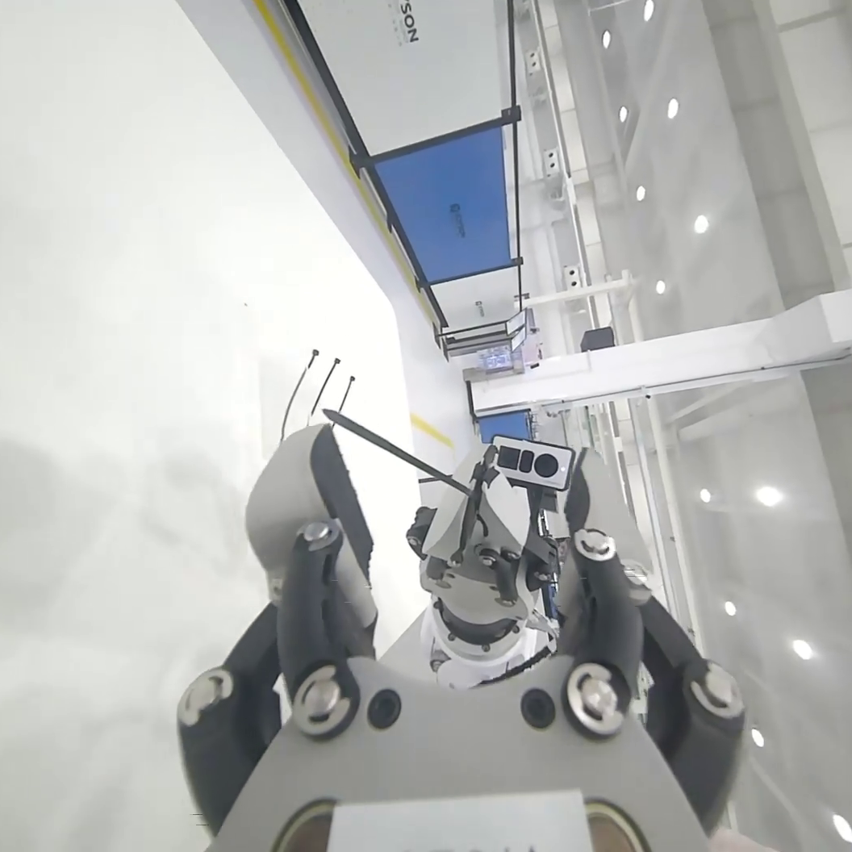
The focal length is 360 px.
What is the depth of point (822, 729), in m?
3.122
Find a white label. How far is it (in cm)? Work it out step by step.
Position in the image: (522, 820)
Endpoints: (332, 821), (586, 821)
Apparent size = 586 − 332 = 254 px
Physical size ≈ 3.7 cm
Depth = focal length × physical size ÷ apparent size = 360 × 3.7 ÷ 254 = 5.2 cm
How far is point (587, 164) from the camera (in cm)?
495.7
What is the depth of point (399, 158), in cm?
204.0
